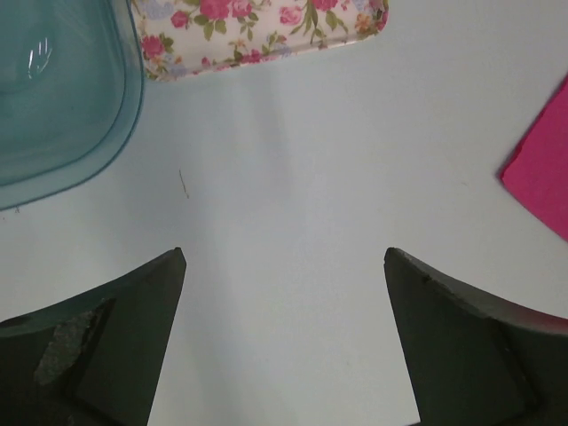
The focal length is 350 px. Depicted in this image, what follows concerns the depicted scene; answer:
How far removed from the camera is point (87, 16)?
269 millimetres

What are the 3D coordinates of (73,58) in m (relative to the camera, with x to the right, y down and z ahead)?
(-0.171, -0.126, 0.274)

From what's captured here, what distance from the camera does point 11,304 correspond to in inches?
12.06

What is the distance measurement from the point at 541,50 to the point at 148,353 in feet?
1.441

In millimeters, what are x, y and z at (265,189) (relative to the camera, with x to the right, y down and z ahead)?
(-20, -25, 327)

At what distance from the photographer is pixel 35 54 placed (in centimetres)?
26.9

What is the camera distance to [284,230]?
33.8 centimetres

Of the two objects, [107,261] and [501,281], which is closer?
[107,261]

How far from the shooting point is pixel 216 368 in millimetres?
355

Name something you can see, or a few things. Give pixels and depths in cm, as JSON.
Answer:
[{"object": "teal translucent dish", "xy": [62, 89], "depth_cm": 27.8}]

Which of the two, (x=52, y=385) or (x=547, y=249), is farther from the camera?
(x=547, y=249)

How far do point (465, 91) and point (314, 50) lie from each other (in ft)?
0.521

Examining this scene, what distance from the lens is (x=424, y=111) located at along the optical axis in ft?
1.113

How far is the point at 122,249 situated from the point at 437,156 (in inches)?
12.51

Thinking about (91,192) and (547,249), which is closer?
(91,192)

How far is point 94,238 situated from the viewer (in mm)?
308

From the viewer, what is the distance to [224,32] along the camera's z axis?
11.51 inches

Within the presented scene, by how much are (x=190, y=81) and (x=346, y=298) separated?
0.850ft
